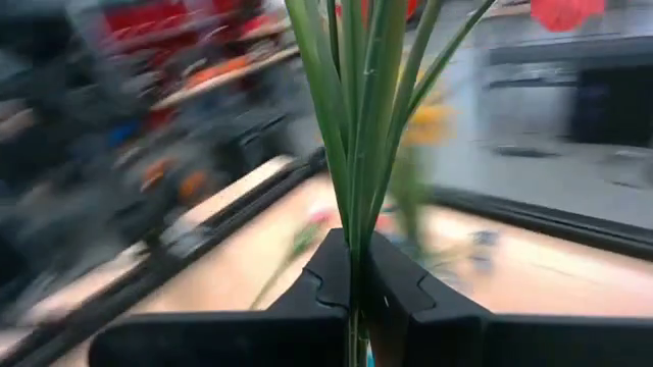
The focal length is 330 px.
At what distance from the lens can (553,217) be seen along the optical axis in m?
0.472

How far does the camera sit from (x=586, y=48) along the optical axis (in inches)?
79.18

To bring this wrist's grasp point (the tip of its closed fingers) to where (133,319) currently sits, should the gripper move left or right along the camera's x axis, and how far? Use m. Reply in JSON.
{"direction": "left", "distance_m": 0.031}

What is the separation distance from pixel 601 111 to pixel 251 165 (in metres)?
2.303

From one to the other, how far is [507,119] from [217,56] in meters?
3.027

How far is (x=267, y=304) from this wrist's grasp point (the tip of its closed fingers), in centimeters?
42.1

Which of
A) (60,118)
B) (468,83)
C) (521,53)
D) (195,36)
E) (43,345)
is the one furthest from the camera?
(195,36)

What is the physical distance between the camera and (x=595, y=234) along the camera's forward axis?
16.97 inches

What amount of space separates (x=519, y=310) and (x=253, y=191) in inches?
22.62

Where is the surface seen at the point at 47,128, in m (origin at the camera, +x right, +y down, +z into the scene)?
(-0.269, -0.053, 0.311)

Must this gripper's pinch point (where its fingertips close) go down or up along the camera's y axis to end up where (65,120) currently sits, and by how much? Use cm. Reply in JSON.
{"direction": "up", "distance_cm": 8.0}

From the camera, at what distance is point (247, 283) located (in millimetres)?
532

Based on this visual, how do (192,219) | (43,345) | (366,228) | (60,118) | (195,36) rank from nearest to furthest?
(366,228), (60,118), (43,345), (192,219), (195,36)

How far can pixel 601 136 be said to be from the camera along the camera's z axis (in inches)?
82.50

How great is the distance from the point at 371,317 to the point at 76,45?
0.390 metres

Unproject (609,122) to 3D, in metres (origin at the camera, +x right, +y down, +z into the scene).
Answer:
(1.751, -0.386, 2.035)

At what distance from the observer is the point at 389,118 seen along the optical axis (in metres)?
0.087

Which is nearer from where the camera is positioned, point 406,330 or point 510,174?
point 406,330

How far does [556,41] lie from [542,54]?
11.9 cm

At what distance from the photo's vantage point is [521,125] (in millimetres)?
2525

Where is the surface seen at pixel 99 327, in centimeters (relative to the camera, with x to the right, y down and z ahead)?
(-36.5, 22.8, 51.7)

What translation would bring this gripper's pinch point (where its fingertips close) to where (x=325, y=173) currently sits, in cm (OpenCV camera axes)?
(-1.9, -4.4, 68.3)

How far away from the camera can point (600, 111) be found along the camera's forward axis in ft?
6.700

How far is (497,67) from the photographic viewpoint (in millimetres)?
2557

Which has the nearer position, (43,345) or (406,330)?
(406,330)

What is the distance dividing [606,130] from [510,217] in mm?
2186

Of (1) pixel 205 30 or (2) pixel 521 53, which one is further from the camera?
(1) pixel 205 30
